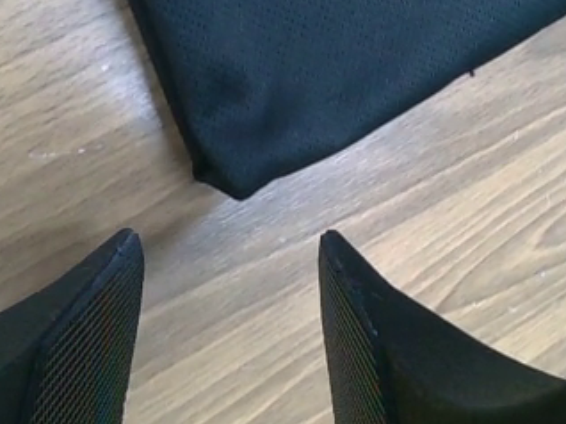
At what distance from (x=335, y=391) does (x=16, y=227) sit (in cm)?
7.6

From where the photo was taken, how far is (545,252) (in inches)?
9.34

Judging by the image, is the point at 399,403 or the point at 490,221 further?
the point at 490,221

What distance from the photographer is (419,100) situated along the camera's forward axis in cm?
18.1

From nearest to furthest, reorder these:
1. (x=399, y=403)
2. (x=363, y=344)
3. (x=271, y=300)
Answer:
(x=399, y=403), (x=363, y=344), (x=271, y=300)

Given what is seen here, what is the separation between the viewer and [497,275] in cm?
23.0

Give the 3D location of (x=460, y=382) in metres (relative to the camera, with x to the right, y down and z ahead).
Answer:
(0.018, 0.017, 0.073)

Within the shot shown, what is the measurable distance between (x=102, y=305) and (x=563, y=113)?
0.165 meters

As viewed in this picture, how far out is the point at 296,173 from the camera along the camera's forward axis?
0.179 meters

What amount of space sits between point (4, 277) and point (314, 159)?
77 millimetres

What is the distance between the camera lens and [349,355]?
0.107m

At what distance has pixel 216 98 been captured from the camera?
15.3 cm

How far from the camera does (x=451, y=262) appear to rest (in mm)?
217

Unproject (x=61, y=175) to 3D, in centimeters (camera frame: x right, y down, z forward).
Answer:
(-4.8, -0.8, 15.0)

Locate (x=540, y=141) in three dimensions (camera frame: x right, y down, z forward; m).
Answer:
(0.080, -0.022, 0.218)

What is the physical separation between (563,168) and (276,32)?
12.1 centimetres

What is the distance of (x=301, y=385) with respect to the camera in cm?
20.4

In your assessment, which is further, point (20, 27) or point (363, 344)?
point (20, 27)

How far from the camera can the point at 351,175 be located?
18.8 centimetres

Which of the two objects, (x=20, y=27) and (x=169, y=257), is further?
(x=169, y=257)

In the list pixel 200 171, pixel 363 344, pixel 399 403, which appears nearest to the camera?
pixel 399 403

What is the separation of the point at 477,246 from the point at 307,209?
0.066m

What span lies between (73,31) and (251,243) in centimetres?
6.9
